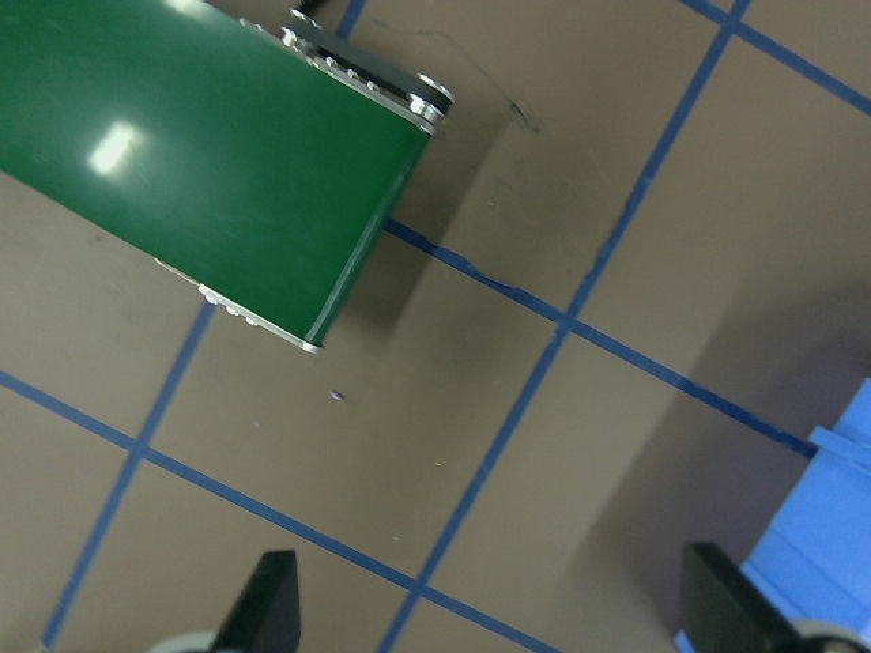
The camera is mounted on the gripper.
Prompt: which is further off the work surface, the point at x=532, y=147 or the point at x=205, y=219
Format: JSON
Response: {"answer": "point at x=205, y=219"}

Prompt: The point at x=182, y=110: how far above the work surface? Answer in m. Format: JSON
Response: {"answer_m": 0.068}

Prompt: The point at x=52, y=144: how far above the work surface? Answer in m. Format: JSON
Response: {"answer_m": 0.069}

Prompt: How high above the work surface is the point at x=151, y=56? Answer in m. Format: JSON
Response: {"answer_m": 0.068}

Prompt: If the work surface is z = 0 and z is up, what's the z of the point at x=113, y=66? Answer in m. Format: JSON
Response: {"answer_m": 0.068}

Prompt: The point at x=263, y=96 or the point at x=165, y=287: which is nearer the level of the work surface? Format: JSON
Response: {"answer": "point at x=165, y=287"}

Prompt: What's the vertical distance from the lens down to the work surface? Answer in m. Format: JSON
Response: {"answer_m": 0.467}

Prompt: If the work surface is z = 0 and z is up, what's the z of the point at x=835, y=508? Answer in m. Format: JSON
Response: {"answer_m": 0.052}

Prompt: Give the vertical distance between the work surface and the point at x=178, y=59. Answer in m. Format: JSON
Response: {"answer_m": 0.068}

